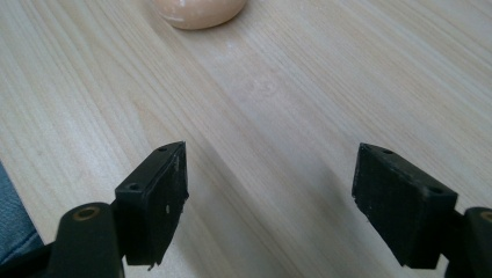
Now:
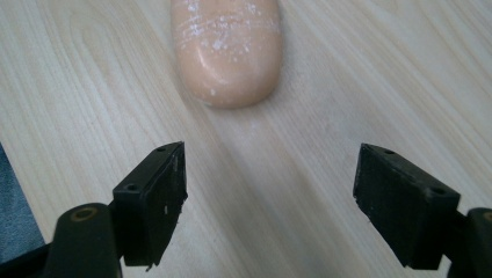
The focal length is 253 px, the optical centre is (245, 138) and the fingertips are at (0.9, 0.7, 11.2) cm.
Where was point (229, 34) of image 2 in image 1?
out of view
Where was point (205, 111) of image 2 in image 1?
[178, 37]
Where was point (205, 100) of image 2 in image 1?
[176, 15]
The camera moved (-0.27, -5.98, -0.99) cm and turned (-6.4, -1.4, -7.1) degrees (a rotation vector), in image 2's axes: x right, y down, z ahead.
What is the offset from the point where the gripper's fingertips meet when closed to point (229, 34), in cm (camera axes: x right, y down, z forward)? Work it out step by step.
In image 1: out of view, so can't triangulate
Depth by eye: about 12.1 cm
Right of the camera = (x - centre x) * depth / focal length = (229 - 245) * 12.1 / 253 = -0.8 cm
Down from the camera = (y - centre y) * depth / focal length = (34 - 138) * 12.1 / 253 = -5.0 cm
Offset = (right, down, depth) - fingertips = (-0.8, -5.0, 12.1) - (0.9, 0.7, 11.2) = (-1.7, -5.7, 0.9) cm
Would closing now pinch that exact spot? no
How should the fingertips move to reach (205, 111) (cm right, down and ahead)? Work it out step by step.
In image 1: (178, 37)
Lens distortion: small
With the camera's turn undone = (178, 37) rotated by (6.4, 1.4, 7.1) degrees = (196, -4)
Shift in y = -4 - 111 = -115 px
Pixels from centre = -4 - 138 = -142 px
Depth = (focal length * move down - pixels from centre * move ahead) / shift = (253 * (-5.98) - (-142) * (-0.99)) / (-115) = (-1512.94 - 140.58) / (-115) = -1653.52 / (-115) = 14.4 cm
Right of the camera = (x - centre x) * depth / focal length = (205 - 245) * 14.4 / 253 = -2.3 cm
Down from the camera = (y - centre y) * depth / focal length = (111 - 138) * 14.4 / 253 = -1.5 cm
Offset = (right, down, depth) - fingertips = (-2.3, -1.5, 14.4) - (0.9, 0.7, 11.2) = (-3.2, -2.2, 3.2) cm
Would closing now pinch that exact spot? no
